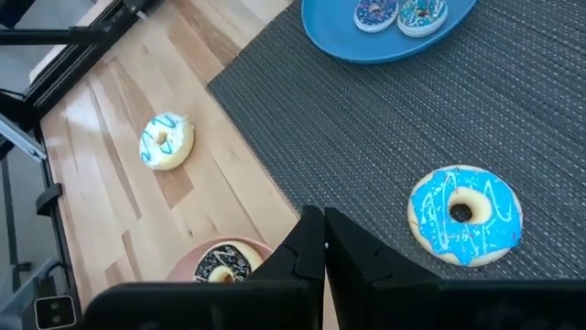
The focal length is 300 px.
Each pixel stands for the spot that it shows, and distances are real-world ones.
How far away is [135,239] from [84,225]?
0.394 feet

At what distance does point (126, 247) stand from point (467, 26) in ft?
1.625

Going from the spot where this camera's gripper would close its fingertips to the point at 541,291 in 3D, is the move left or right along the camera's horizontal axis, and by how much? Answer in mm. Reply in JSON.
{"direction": "right", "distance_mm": 20}

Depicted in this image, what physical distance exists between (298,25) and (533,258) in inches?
14.60

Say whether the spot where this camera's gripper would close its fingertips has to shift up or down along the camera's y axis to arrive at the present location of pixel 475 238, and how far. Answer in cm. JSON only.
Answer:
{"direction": "down", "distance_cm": 3.6}

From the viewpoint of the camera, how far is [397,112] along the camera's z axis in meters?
0.316

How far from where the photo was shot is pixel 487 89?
287 mm

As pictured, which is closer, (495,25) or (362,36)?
(495,25)

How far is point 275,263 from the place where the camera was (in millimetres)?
66

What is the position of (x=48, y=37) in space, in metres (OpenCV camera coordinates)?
(-0.448, -0.241, 0.545)

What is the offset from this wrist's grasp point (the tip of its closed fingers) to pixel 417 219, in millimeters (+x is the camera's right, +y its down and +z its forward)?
(92, 24, 139)

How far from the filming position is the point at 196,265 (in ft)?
1.099

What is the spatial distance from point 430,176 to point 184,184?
0.301m

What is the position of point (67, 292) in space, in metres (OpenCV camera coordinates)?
(-0.313, 0.172, 0.411)

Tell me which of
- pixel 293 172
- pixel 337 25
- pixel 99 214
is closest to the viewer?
pixel 293 172

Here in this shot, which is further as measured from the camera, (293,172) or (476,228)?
(293,172)

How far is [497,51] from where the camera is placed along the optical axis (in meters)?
0.294

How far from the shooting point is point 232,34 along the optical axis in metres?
0.463

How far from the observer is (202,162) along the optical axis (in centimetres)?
40.1

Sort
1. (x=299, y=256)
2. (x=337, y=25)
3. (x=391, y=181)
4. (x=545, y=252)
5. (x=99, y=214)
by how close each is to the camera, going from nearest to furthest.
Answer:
(x=299, y=256) → (x=545, y=252) → (x=391, y=181) → (x=337, y=25) → (x=99, y=214)

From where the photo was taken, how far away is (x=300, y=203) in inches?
12.86

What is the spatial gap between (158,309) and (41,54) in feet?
3.170

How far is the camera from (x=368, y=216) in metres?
0.294

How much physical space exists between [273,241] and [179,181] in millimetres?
168

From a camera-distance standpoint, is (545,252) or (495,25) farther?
(495,25)

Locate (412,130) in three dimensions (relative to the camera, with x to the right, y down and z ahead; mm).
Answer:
(121, -38, 303)

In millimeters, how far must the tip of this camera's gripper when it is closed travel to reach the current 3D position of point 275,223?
228
